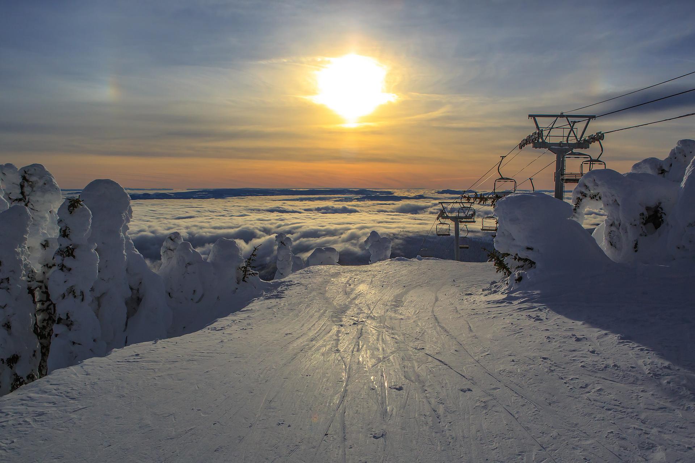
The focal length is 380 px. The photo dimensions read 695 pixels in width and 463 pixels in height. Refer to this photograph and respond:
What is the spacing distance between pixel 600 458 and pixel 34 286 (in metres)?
13.8

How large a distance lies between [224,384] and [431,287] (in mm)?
10332

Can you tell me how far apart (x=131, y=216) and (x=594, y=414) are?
15.7 meters

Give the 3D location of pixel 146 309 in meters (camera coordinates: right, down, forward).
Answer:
(-7.94, 3.09, 14.98)

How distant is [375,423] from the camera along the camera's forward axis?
5129 millimetres

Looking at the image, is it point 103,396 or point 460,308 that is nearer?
point 103,396

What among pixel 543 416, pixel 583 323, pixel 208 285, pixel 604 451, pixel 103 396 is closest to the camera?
pixel 604 451

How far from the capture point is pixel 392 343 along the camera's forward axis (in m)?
8.57

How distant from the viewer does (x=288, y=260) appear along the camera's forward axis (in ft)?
108

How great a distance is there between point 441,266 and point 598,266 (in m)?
10.4

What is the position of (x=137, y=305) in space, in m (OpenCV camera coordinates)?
(-8.50, 2.98, 15.37)

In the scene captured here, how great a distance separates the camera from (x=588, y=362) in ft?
20.9

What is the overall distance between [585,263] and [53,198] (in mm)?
17164

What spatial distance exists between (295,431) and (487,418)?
2568 mm

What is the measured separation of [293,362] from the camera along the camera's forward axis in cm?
750

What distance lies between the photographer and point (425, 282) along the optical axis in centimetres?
1655

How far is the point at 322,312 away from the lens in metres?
12.0

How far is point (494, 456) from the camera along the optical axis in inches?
171

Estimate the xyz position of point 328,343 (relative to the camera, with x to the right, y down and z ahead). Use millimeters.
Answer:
(-445, 2586, 8742)

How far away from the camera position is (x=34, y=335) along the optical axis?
428 inches

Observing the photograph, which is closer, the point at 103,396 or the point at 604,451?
the point at 604,451

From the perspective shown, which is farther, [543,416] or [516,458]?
[543,416]

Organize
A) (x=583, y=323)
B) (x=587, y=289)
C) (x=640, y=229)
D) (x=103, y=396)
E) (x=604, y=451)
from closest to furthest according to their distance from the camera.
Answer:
1. (x=604, y=451)
2. (x=103, y=396)
3. (x=583, y=323)
4. (x=587, y=289)
5. (x=640, y=229)
